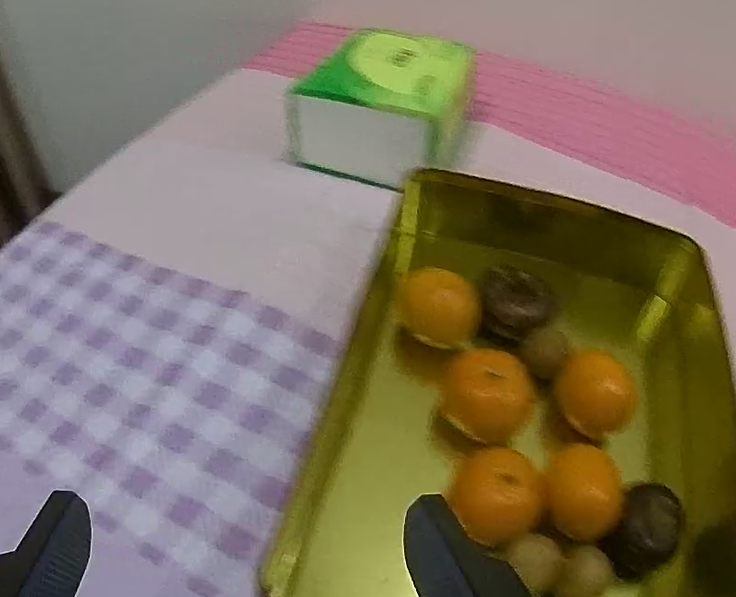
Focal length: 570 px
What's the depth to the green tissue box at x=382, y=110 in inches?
approximately 13.3 in

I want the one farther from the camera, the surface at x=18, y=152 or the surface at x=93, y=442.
the surface at x=18, y=152

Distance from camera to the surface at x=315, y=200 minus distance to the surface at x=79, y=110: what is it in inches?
approximately -19.6 in

